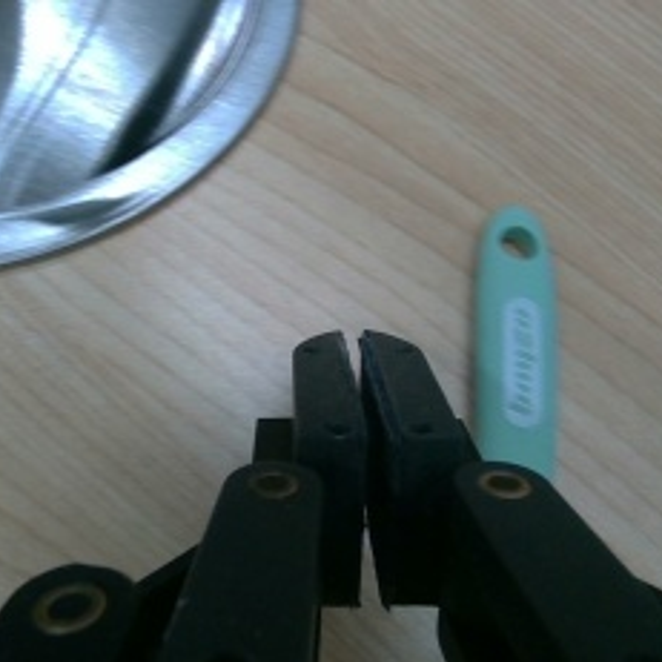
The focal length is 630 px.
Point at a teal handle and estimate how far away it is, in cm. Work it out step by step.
Pixel: (517, 316)
Opposite edges: (477, 342), (554, 342)
Size in pixels = 554 - 477 = 77 px
Real size ≈ 1.4 cm
Depth = focal length · real size / size in pixels = 630 · 1.4 / 77 = 11.5 cm
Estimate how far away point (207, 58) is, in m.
0.13
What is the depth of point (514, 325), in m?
0.12
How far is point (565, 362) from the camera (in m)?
0.12
